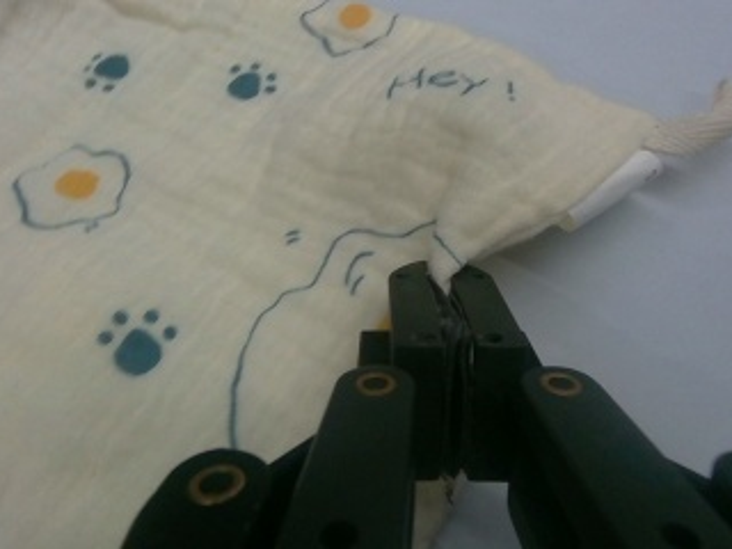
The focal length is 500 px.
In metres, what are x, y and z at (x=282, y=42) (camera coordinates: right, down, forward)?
(-0.025, -0.069, 0.149)

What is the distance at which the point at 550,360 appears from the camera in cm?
10.8

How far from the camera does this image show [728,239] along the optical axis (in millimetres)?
114

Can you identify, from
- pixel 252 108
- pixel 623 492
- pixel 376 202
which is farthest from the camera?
pixel 252 108

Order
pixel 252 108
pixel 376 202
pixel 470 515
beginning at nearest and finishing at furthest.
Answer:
pixel 470 515 < pixel 376 202 < pixel 252 108

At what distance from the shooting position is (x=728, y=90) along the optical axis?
130 millimetres

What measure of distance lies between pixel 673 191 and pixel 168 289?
0.396ft

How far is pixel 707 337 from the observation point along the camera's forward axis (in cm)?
10.6

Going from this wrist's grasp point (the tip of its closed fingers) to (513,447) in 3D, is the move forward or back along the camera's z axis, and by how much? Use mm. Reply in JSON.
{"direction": "back", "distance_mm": 39}

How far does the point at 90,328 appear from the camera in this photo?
0.10 metres

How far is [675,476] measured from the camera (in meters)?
0.05

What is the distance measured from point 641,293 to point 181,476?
0.10 meters

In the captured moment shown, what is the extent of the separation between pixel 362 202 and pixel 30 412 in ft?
0.24

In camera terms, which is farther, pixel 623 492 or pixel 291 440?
pixel 291 440

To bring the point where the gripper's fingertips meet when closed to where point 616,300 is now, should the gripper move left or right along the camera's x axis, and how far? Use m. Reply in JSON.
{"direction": "right", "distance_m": 0.043}

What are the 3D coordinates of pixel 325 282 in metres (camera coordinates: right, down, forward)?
(-0.008, 0.002, 0.099)

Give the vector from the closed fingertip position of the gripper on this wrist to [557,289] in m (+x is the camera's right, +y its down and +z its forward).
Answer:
(0.030, -0.003, 0.003)

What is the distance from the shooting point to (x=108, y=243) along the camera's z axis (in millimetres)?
108

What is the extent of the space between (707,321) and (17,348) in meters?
0.14

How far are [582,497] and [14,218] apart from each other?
0.409ft

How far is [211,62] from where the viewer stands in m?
0.15

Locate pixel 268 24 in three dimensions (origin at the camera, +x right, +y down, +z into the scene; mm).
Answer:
(-30, -79, 158)

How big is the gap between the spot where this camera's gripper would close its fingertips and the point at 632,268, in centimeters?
4.9

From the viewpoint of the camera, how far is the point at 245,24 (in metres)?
0.16

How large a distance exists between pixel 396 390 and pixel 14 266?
0.09 m

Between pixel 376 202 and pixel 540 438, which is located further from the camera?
pixel 376 202

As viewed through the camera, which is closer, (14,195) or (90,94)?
(14,195)
